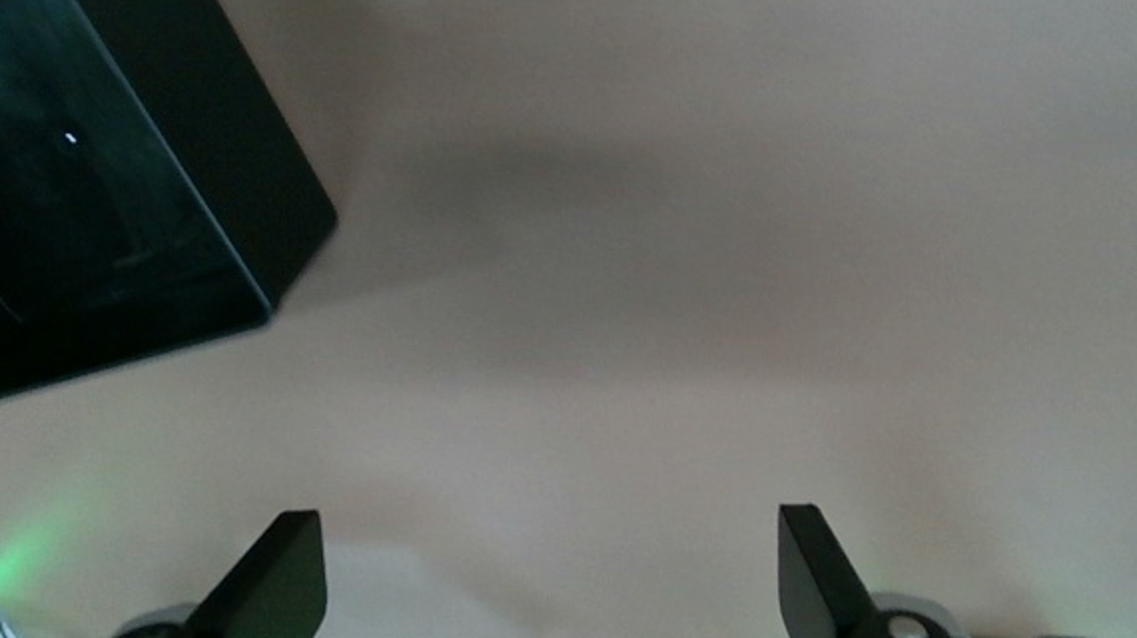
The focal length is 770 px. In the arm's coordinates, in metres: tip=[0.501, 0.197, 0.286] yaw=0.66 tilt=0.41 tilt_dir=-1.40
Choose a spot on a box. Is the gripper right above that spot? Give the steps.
Box: at (150, 118)
Where the gripper would land: (685, 110)
Gap right in the picture ≈ -0.233 m
Gap up in the picture ≈ 0.018 m
Picture right, in the arm's axes = (cos(yaw), sin(yaw)) = (cos(0.66), sin(0.66)) = (0.790, 0.613)
Picture up, in the arm's axes = (-sin(yaw), cos(yaw)) = (-0.613, 0.790)
Move = gap right · picture right + gap up · picture up = -0.233 · (0.790, 0.613) + 0.018 · (-0.613, 0.790) = (-0.195, -0.129) m
Goal = tip + move = (0.501, 0.197) + (-0.195, -0.129) = (0.306, 0.068) m
Distance to move = √((-0.195)² + (-0.129)²) = 0.234 m
Lined up (within 0.02 m)? 0.234 ≥ 0.02, so no
